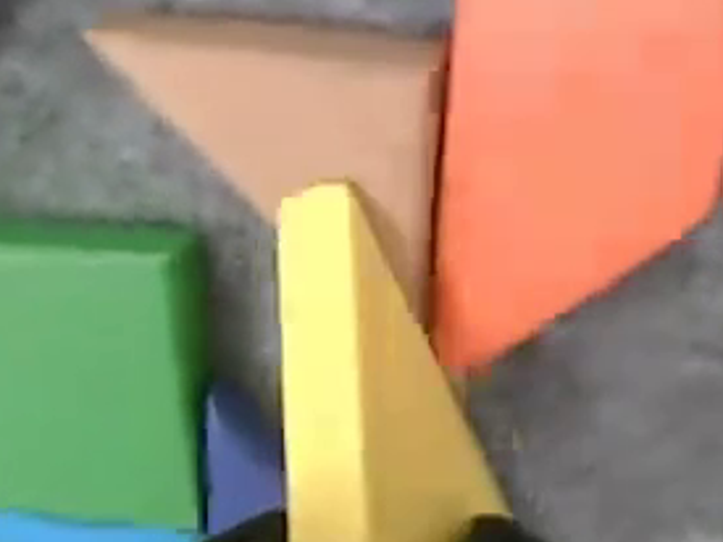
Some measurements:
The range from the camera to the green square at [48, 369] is 14.0 centimeters.
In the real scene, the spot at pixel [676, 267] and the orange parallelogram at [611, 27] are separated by 2.7 centimeters, point to point.
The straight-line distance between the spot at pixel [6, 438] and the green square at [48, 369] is 1.3 centimeters.
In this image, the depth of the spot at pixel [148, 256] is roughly 13.3 centimeters.
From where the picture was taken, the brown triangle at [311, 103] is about 12.3 centimeters away.
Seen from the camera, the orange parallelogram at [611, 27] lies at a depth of 11.4 centimeters.
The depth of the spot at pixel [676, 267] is 12.5 centimeters.
